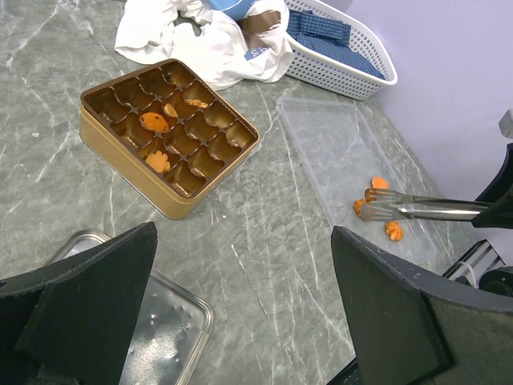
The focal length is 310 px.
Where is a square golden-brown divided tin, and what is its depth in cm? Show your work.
Location: (203, 142)
Edge pixels: (110, 81), (220, 181)
Size in the image = √((220 − 110)² + (181 − 81)²) = 149 px
Real size ≈ 18.5 cm
Distance from the camera = focal length × real size ÷ size in the image = 310 × 18.5 ÷ 149 = 38.5 cm
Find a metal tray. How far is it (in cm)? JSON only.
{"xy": [175, 321], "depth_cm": 35.2}
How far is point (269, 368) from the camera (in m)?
0.375
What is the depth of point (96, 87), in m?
0.373
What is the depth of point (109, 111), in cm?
39.6
